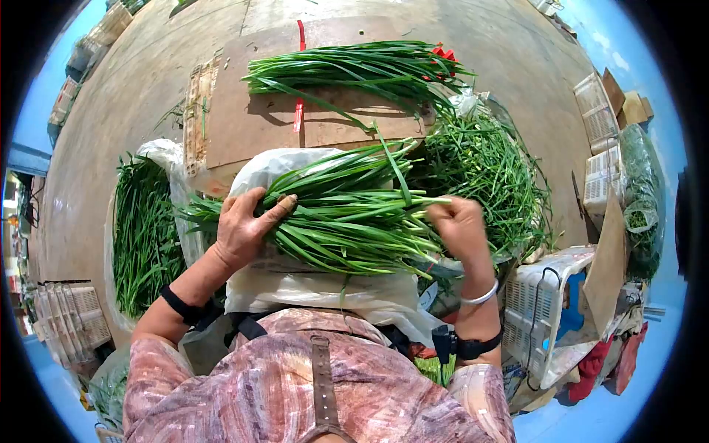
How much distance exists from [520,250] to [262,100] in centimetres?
79.2

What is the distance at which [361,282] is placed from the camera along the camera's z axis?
1.126 feet

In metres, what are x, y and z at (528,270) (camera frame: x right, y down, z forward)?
(0.700, 0.179, 0.660)

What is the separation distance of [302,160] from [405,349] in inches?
15.76

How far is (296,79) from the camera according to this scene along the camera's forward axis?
1.249 ft

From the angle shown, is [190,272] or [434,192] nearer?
[190,272]

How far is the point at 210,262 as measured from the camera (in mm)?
288

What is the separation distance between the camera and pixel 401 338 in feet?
1.25

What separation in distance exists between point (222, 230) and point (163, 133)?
3.353 ft

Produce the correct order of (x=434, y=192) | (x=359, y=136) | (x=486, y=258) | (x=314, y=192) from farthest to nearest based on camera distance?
1. (x=434, y=192)
2. (x=359, y=136)
3. (x=314, y=192)
4. (x=486, y=258)

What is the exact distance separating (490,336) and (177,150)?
31.06 inches

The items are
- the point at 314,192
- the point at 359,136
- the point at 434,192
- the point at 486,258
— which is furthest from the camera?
the point at 434,192

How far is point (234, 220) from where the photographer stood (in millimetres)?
294

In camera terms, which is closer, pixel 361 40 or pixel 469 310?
pixel 469 310

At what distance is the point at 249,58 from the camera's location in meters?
0.41

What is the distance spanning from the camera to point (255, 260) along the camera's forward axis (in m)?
0.35

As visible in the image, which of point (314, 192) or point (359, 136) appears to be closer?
point (314, 192)

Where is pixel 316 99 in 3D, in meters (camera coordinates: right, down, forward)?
(-0.063, -0.244, 0.395)

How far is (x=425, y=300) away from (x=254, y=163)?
72.8cm

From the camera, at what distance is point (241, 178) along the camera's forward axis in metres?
0.34

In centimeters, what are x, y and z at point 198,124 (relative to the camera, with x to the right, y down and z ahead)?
(-35.5, -23.7, 41.4)

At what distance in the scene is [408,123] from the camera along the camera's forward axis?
406 millimetres

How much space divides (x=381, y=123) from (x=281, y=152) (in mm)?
195
